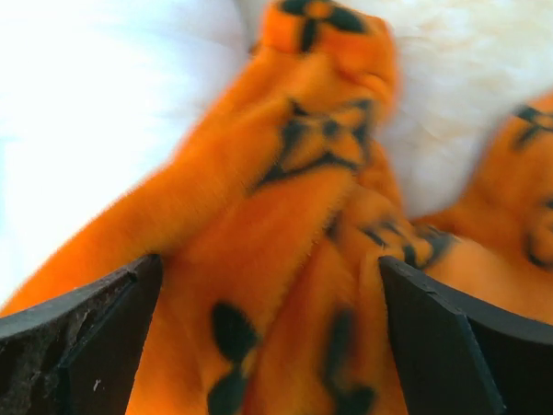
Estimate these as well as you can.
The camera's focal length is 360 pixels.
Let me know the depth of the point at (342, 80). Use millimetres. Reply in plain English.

From the viewpoint of this photo, the point at (342, 80) is 204 mm away.

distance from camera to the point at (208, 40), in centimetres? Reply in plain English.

The point at (208, 40) sits 23.6 cm from the camera.

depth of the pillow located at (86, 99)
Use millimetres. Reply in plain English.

Seen from the camera, the pillow located at (86, 99) lies at a depth of 210 mm.

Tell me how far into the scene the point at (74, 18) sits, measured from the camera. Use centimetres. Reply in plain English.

The distance between the lens and the point at (74, 18) is 21.6 cm.

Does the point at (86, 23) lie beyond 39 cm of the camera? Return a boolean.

false

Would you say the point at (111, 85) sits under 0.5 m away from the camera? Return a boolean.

true

